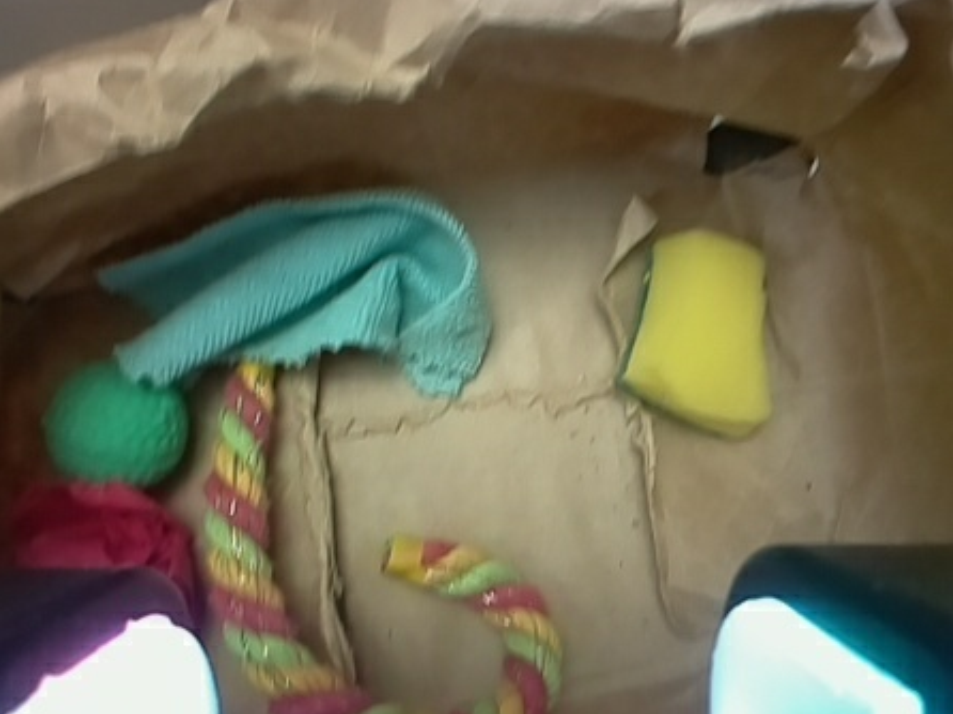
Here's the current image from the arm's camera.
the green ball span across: 40mm
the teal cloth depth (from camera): 219mm
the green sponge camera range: 211mm
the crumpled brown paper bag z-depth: 143mm
